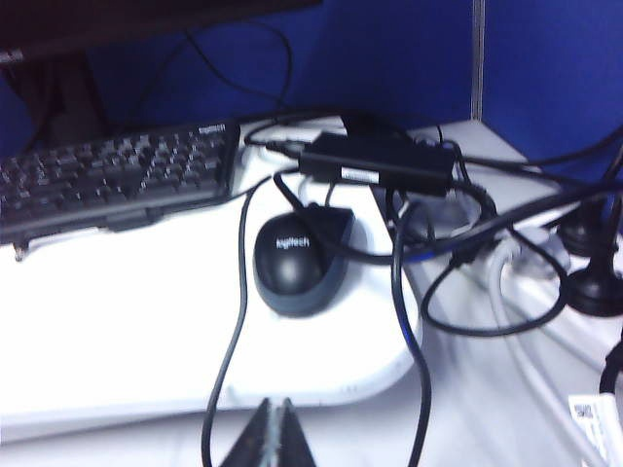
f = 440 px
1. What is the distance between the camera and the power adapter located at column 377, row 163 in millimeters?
Maybe 361 millimetres.
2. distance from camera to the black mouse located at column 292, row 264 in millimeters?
I'd estimate 245 millimetres.
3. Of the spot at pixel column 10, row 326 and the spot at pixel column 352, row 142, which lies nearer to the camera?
The spot at pixel column 10, row 326 is closer to the camera.
